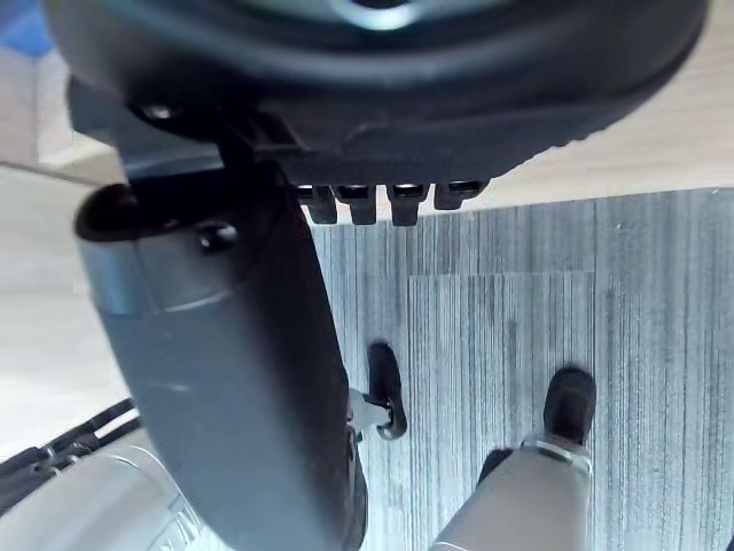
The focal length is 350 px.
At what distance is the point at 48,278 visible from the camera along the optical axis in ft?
1.455

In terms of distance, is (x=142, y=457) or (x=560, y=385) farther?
(x=560, y=385)

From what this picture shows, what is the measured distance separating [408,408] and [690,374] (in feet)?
1.532

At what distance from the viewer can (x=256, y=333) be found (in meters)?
0.056

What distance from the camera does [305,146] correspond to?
58 mm

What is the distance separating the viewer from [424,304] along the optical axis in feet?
2.287

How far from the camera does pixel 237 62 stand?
0.044 metres

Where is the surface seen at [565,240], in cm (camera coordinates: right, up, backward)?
(32.8, 6.6, -59.3)

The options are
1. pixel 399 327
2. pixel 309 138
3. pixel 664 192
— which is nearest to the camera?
pixel 309 138

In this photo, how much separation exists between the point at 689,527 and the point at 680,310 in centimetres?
33.6

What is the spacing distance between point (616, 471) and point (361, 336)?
1.641 feet

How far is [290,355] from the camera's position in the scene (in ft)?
0.200

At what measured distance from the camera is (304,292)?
6.5cm

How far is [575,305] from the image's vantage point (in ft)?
1.925

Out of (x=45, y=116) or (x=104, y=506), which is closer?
(x=104, y=506)

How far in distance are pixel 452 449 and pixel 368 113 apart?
72.8 cm

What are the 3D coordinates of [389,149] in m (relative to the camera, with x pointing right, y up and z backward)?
(0.003, 0.023, -0.062)
